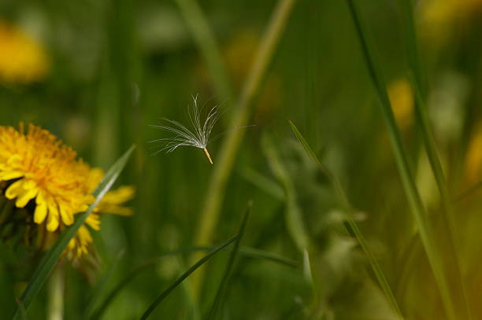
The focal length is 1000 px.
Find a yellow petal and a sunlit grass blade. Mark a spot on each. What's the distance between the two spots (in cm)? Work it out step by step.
Yellow petal: at (52, 215), depth ≈ 20.3 cm
Sunlit grass blade: at (350, 218), depth ≈ 20.9 cm
Offset in the image plane ≈ 6.1 cm
Depth offset = 20.9 - 20.3 = 0.6 cm
Straight-line distance = √(offset in the image plane² + depth offset²) = √(6.1² + 0.6²) = 6.1 cm
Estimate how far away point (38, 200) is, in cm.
20.4
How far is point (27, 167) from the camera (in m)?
0.209
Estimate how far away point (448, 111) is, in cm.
30.7
